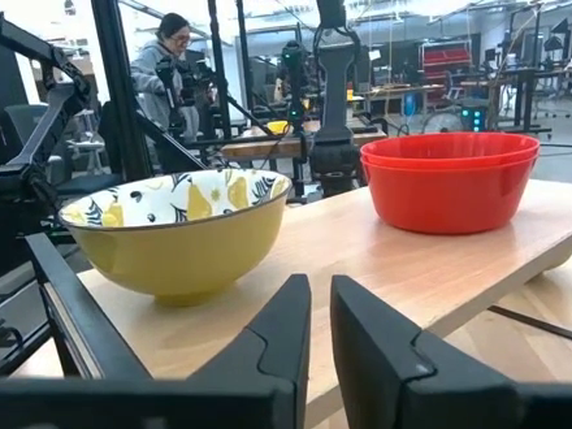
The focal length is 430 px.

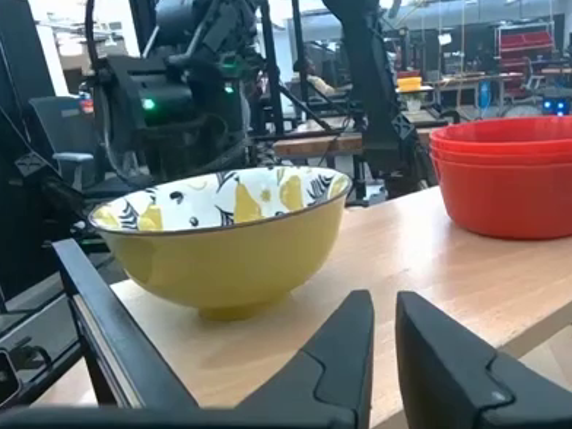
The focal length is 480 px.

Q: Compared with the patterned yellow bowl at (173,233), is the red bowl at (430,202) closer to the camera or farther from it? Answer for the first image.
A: farther
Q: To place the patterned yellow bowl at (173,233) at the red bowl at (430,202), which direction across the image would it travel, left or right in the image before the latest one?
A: right
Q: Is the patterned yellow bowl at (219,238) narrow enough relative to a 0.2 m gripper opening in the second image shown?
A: yep
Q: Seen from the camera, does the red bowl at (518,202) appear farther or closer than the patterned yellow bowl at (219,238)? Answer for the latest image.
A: farther
